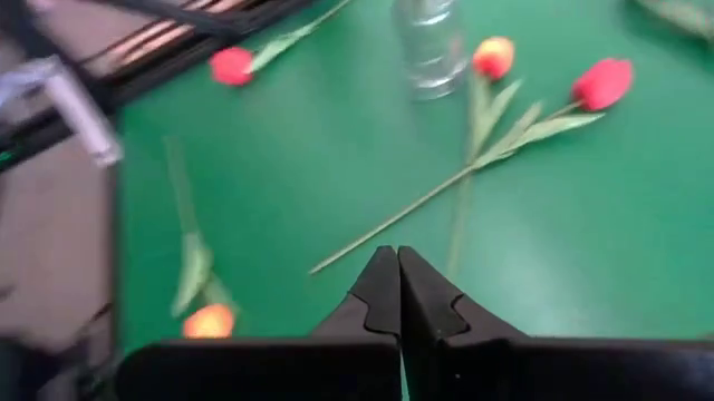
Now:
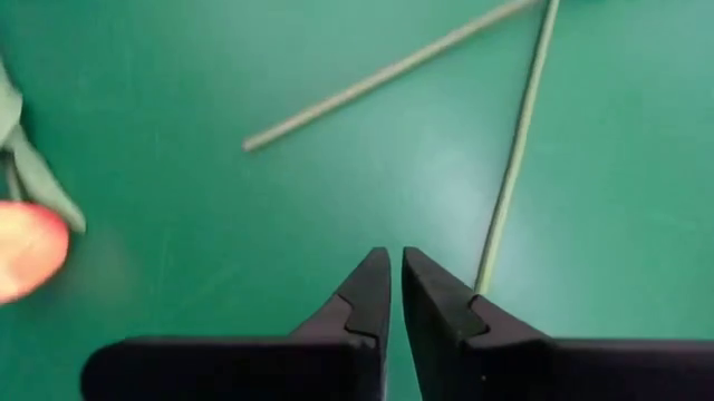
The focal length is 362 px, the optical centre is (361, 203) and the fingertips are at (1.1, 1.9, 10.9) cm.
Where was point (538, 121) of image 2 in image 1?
[463, 253]
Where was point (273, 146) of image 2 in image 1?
[324, 271]
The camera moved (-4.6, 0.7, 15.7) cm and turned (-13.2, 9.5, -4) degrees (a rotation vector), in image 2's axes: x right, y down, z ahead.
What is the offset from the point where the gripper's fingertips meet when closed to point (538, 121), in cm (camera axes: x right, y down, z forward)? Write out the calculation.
Match in image 1: (463, 253)
Lens distortion: small
Corrected for the turn = (463, 253) rotated by (13.2, -9.5, 4) degrees = (399, 173)
Disparity in x = 399 - 538 = -139 px
Pixels from centre = 399 - 361 = 38 px
Depth = (focal length * move right - pixels from centre * move ahead) / disparity = (362 * (-4.6) - 38 * 15.7) / (-139) = (-1665.2 - 596.6) / (-139) = -2261.8 / (-139) = 16.3 cm
Right of the camera = (x - centre x) * depth / focal length = (538 - 361) * 16.3 / 362 = 8.0 cm
Down from the camera = (y - centre y) * depth / focal length = (121 - 203) * 16.3 / 362 = -3.7 cm
From the fingertips = (right, down, depth) - fingertips = (8.0, -3.7, 16.3) - (1.1, 1.9, 10.9) = (6.9, -5.6, 5.4) cm
Between the fingers? no
